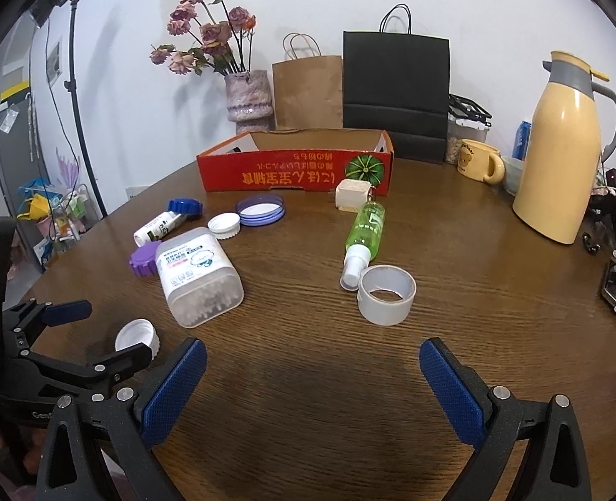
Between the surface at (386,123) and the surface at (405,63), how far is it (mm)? Around 163 mm, point to point.
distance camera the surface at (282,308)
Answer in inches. Close to 8.2 in.
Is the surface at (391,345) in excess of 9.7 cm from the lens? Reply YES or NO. YES.
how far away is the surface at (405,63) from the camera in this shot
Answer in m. The surface at (405,63) sits about 0.437 m away.
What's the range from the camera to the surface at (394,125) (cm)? 53.3 cm, roughly.
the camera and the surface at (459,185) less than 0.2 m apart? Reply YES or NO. NO.
